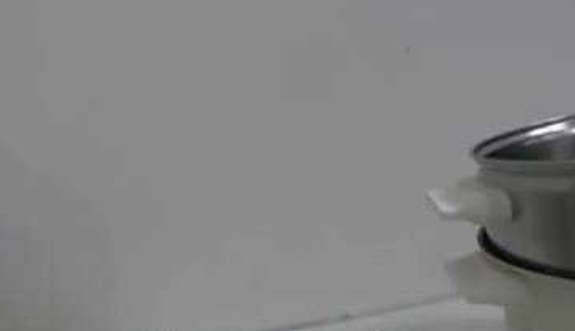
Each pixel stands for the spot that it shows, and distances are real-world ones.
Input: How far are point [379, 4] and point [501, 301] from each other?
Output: Approximately 0.405 metres.
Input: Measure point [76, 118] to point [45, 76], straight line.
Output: About 0.061 metres.
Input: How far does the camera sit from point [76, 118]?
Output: The depth is 0.647 metres.
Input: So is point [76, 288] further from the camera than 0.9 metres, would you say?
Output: No
